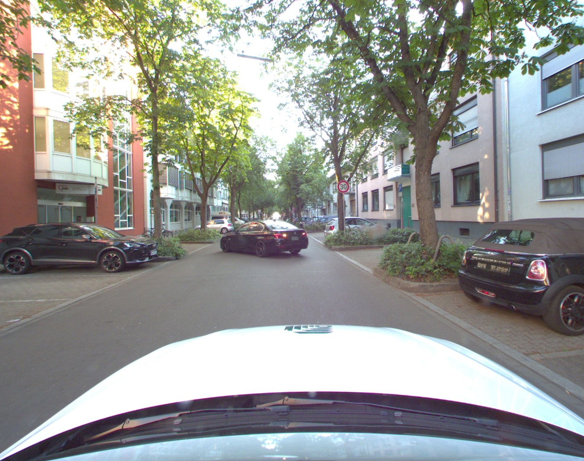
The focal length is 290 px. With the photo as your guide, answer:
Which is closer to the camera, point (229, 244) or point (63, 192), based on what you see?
point (229, 244)

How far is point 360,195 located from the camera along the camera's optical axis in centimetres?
3146

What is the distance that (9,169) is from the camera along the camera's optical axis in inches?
486

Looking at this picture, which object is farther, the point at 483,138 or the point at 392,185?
the point at 392,185

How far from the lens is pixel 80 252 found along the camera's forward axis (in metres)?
9.13

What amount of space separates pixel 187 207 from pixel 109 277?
29.2 metres

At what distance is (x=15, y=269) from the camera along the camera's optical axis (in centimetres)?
918

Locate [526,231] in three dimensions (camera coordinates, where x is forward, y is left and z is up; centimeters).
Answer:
(399, -333, -1)

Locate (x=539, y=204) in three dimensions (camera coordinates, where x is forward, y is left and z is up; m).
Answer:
(9.74, -8.64, 0.89)

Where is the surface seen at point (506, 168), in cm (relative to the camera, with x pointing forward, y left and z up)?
(1105, -853, 244)

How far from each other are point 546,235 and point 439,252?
2.63m

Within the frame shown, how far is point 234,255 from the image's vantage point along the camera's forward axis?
40.5 feet

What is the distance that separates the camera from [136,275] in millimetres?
8643

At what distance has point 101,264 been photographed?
929cm

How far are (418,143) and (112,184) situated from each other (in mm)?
20108

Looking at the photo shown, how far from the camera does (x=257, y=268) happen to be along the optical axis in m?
8.72

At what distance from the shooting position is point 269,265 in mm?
9384

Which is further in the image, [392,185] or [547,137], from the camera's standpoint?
[392,185]

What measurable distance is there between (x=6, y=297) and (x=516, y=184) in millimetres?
15488

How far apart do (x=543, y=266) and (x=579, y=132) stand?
793cm

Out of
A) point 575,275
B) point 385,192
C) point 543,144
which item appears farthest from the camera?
point 385,192

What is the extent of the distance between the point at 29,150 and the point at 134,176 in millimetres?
9620

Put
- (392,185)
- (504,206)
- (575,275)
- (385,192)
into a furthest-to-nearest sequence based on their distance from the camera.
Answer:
(385,192) → (392,185) → (504,206) → (575,275)
